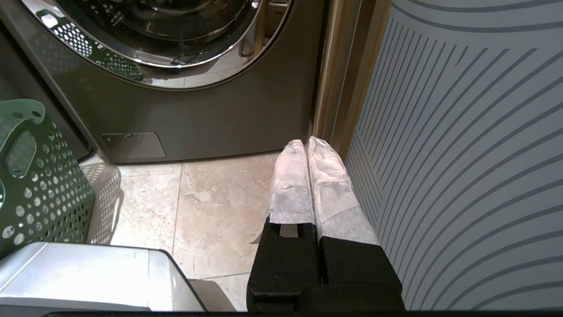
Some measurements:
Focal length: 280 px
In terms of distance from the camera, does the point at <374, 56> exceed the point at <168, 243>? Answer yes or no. No.
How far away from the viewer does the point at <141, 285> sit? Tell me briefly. Its depth is about 17.0 in.
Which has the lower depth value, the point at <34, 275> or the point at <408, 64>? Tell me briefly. The closer one is the point at <408, 64>.
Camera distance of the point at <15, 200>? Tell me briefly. Maybe 19.9 in.
